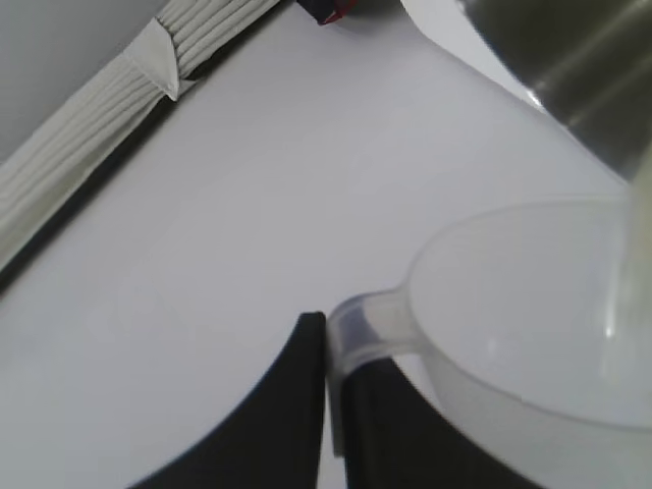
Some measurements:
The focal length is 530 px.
Find the depth of the spot at pixel column 227, row 436. [m]
=> 0.073 metres
please estimate depth for the spot at pixel column 459, row 448
[m]
=> 0.070 metres
How far apart, point to point, are the spot at pixel column 240, row 430 and the spot at pixel column 547, row 78 (m)?
=> 0.203 metres
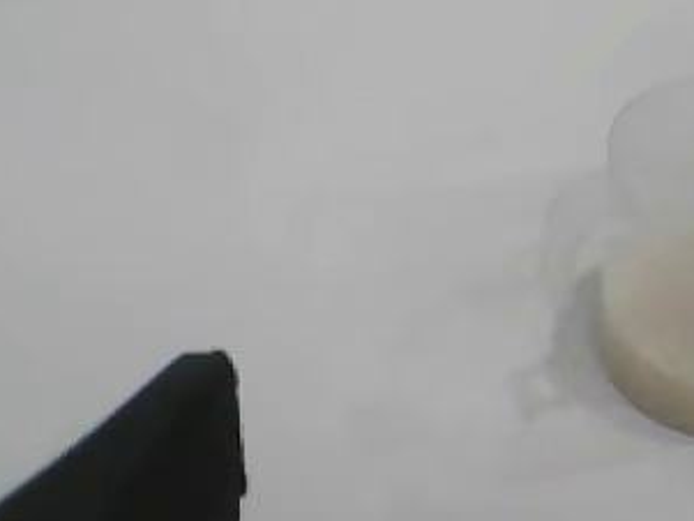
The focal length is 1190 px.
Find the depth of the spot at pixel column 1, row 268. [m]
=> 0.389 metres
please estimate depth for the spot at pixel column 109, row 349
[m]
=> 0.363 metres
How far apart, point to point, are the spot at pixel column 476, row 197 and the spot at pixel column 257, row 425 (m)?
=> 0.108 metres
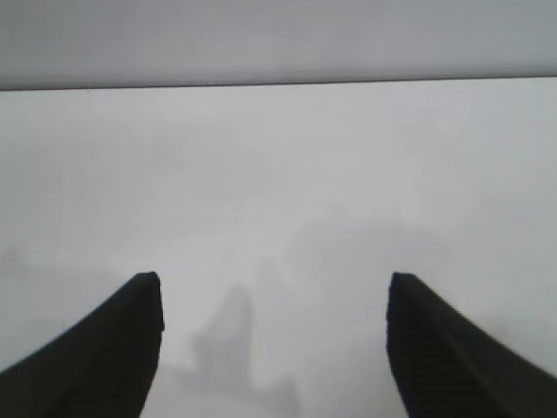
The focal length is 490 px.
Find the depth of the spot at pixel column 210, row 319. [m]
=> 0.255 metres
please estimate depth for the spot at pixel column 496, row 318
[m]
=> 0.302 metres
How far apart, point to point, are the spot at pixel column 496, row 318 and the spot at pixel column 158, row 406 (m)?
=> 0.203 metres
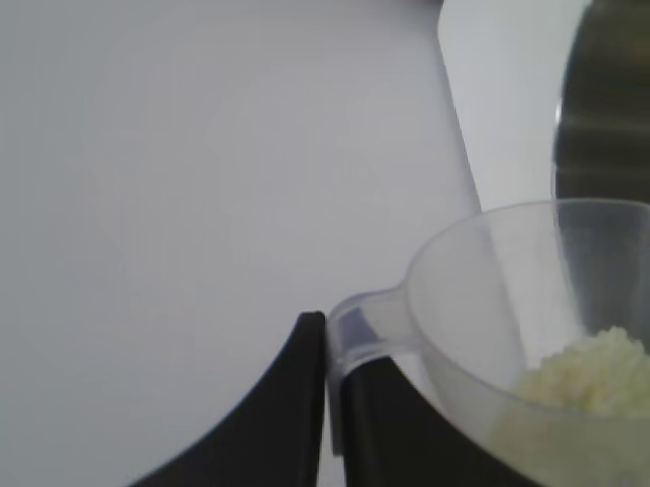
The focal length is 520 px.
Find the depth of the spot at pixel column 255, row 361. [m]
=> 0.484 metres
please estimate depth for the spot at pixel column 355, row 347
[m]
=> 0.100 metres
How far apart, point to point, are the spot at pixel column 410, row 223 and the spot at pixel column 170, row 405 (m)?
=> 0.318 metres
